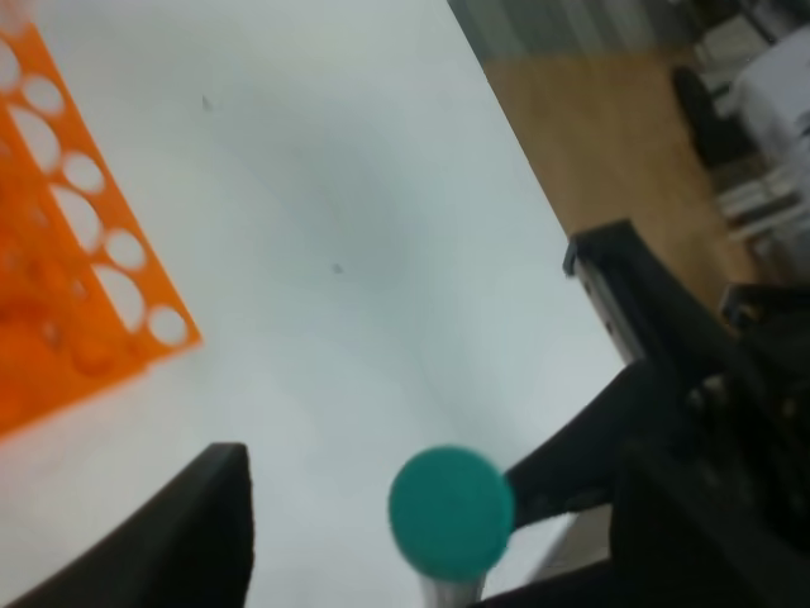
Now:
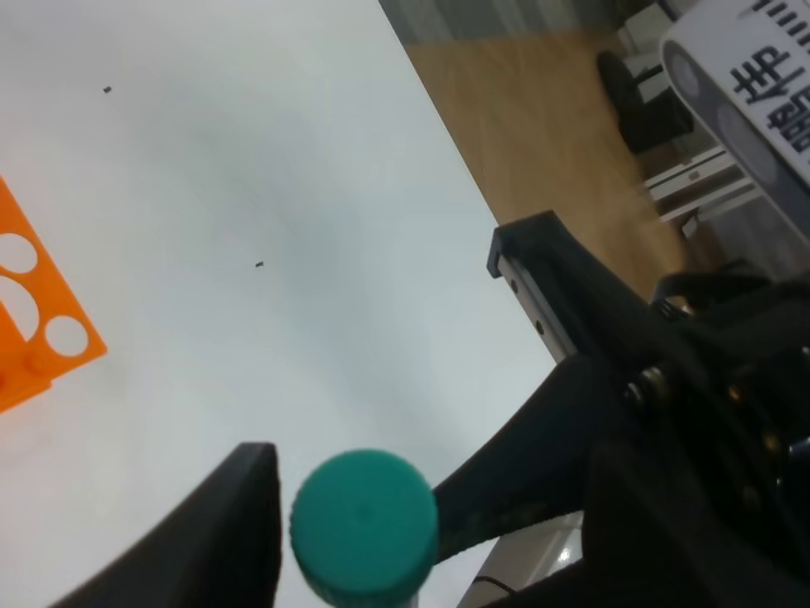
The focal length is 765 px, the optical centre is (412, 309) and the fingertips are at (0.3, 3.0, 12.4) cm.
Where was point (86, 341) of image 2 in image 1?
[184, 329]
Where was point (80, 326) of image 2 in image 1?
[178, 316]
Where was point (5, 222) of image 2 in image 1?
[116, 219]
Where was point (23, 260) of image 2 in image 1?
[130, 255]
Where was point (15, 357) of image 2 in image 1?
[120, 342]
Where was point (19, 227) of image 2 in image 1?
[128, 224]
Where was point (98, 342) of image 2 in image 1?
[194, 331]
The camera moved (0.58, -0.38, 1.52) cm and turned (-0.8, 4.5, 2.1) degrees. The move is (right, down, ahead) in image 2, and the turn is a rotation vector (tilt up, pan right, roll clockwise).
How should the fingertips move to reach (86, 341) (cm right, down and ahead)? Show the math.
Match in image 1: (184, 329)
Lens distortion: small, but there's too little parallax to triangulate reliably
Depth by eye ~ 29.6 cm
Right of the camera ~ -12.4 cm
Down from the camera ~ 1.2 cm
From the fingertips = (right, down, depth) - fingertips = (-12.4, 1.2, 29.6) - (0.3, 3.0, 12.4) = (-12.7, -1.8, 17.2) cm
Between the fingers? no
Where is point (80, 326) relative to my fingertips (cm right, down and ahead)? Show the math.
Match in image 1: (178, 316)
Lens distortion: small, but there's too little parallax to triangulate reliably
Depth by eye ~ 29.9 cm
Right of the camera ~ -12.8 cm
Down from the camera ~ 0.7 cm
From the fingertips = (right, down, depth) - fingertips = (-12.8, 0.7, 29.9) - (0.3, 3.0, 12.4) = (-13.1, -2.3, 17.5) cm
Between the fingers? no
